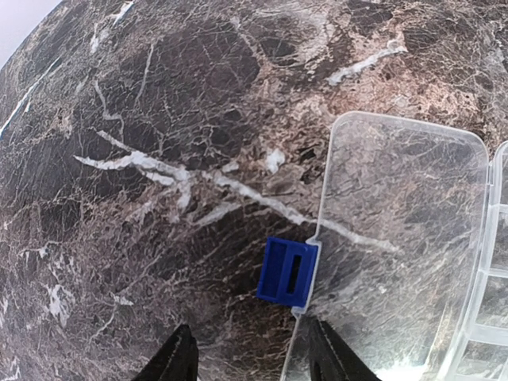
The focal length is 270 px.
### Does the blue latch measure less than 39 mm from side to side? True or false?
true

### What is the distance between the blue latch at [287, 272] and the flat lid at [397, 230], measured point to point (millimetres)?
46

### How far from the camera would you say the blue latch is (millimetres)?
99

